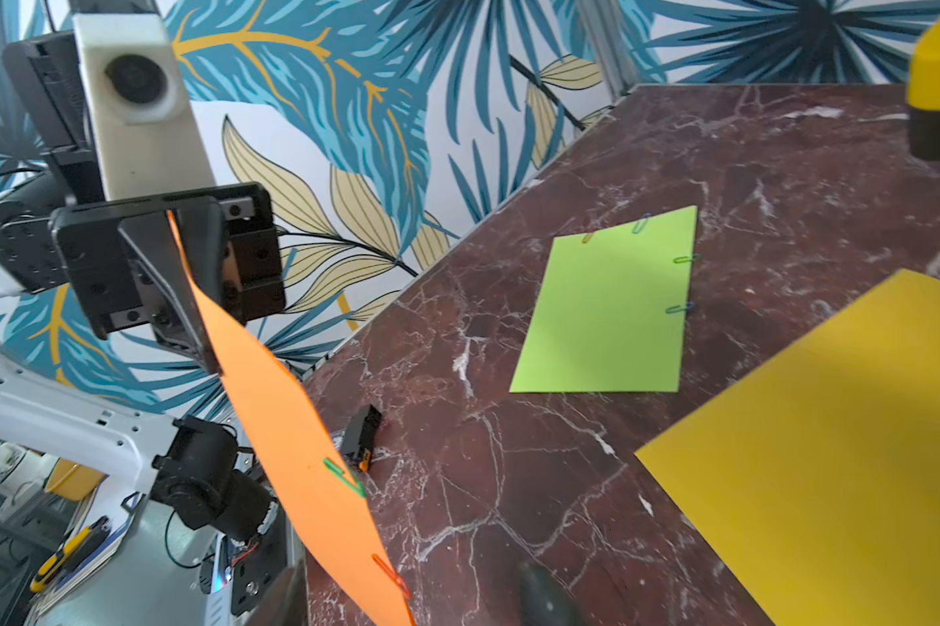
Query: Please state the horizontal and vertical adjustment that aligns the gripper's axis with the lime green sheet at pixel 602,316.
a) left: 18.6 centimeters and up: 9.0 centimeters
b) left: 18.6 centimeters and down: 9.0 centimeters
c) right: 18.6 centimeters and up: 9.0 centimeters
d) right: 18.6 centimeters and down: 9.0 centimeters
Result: d
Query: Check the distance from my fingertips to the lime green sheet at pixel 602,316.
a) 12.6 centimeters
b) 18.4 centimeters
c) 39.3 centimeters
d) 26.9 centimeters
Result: c
